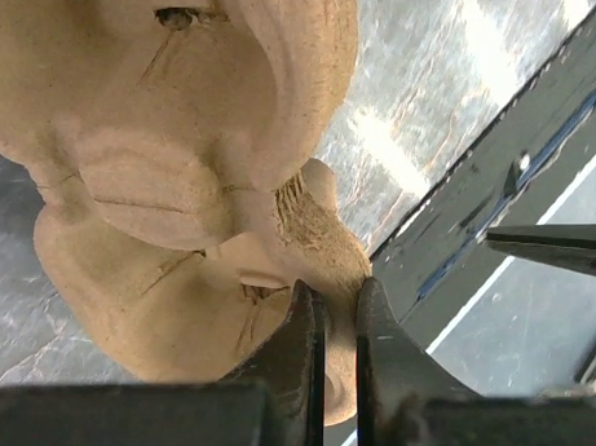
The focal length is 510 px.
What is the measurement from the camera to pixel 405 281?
338mm

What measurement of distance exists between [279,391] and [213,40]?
8.5cm

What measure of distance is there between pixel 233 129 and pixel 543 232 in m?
0.083

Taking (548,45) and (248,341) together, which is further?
(548,45)

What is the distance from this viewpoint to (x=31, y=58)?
0.417 ft

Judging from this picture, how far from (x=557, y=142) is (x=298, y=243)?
30.0cm

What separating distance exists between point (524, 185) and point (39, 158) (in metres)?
0.314

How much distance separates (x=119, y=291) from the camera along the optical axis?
17.6 centimetres

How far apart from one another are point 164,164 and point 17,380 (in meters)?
0.173

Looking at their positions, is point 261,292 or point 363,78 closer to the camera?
point 261,292

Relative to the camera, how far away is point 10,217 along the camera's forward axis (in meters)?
0.203

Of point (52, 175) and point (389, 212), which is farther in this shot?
point (389, 212)

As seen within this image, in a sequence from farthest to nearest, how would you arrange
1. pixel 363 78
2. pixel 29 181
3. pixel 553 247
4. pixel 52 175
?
pixel 363 78 → pixel 29 181 → pixel 52 175 → pixel 553 247

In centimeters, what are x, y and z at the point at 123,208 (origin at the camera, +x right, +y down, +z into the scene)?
(-4.3, -0.4, 13.2)

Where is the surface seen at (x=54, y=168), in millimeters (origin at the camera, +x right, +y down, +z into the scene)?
(-62, -14, 137)

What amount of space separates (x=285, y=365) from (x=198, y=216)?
5.0 centimetres

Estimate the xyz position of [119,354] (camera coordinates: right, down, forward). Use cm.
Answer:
(-6.3, 4.7, 18.8)

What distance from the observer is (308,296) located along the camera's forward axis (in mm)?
125

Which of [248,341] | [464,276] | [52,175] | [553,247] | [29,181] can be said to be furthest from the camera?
[464,276]

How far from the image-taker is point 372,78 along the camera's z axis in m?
0.252

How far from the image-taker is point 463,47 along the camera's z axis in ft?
0.884

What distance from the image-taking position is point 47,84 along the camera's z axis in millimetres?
131

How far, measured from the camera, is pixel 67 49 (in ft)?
0.433
